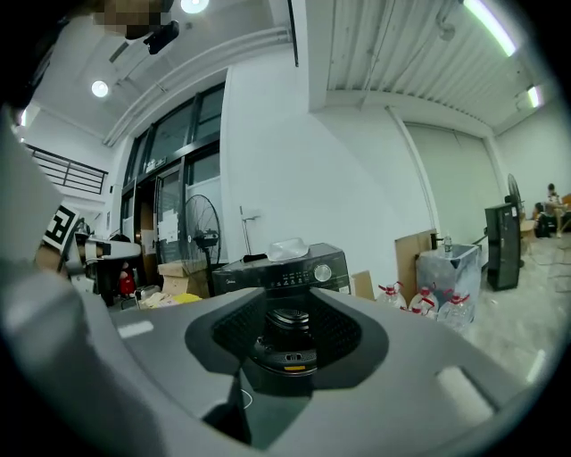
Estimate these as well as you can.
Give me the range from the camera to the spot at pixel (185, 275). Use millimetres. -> roughly 1180 millimetres
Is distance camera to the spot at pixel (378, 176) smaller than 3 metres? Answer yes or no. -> yes
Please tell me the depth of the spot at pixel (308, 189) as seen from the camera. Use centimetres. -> roughly 127.4 centimetres
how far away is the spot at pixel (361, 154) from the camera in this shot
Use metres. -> roughly 1.237 metres
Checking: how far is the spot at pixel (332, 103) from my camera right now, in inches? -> roughly 49.6 inches
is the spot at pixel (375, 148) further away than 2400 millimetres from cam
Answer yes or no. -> no
